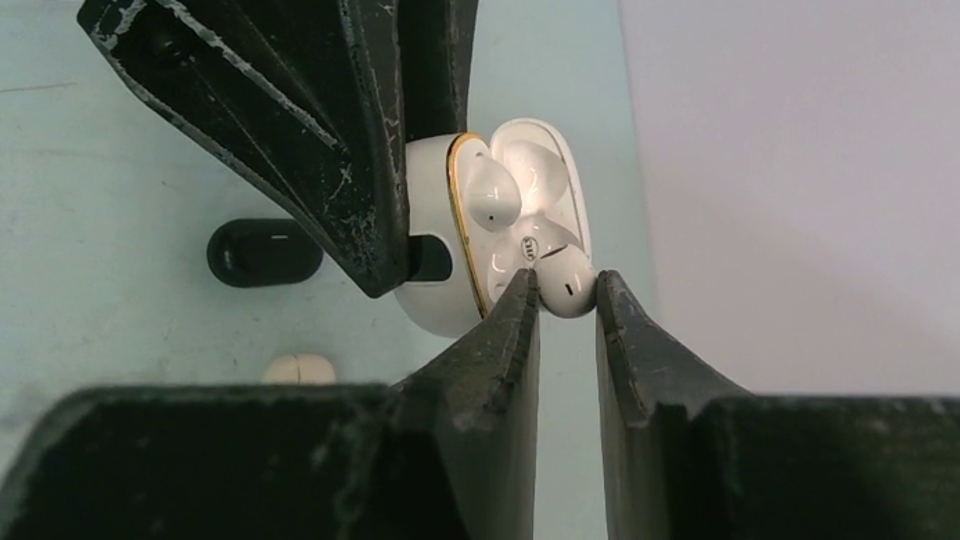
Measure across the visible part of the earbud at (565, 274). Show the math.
Real size ~ 1.7 cm
Edges: (559, 246), (575, 316)
Size in the image = sqrt((575 - 559)**2 + (316 - 246)**2) = 72 px
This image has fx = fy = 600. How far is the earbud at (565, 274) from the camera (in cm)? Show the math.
Distance from the camera = focal length * real size / size in the image = 600 * 1.7 / 72 = 14.2 cm
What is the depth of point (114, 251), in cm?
29.4
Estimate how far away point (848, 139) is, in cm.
67.9
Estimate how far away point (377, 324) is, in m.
0.418
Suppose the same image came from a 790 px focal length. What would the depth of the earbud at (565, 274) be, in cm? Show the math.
Distance from the camera = focal length * real size / size in the image = 790 * 1.7 / 72 = 18.7 cm
